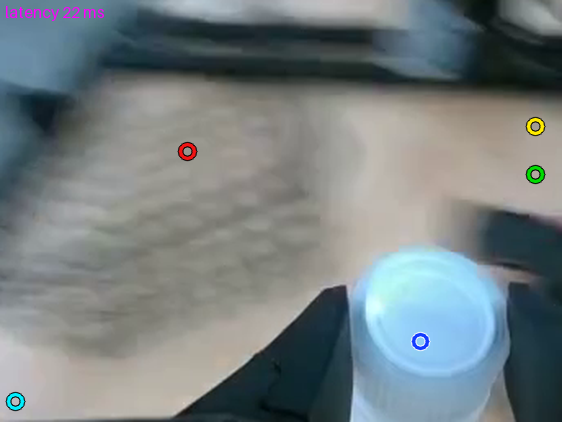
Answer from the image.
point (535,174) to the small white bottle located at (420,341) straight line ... 313mm.
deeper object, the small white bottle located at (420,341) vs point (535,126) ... Point (535,126).
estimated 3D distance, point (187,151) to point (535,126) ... 284mm.
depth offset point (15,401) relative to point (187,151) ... -98mm.
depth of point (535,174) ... 363mm.
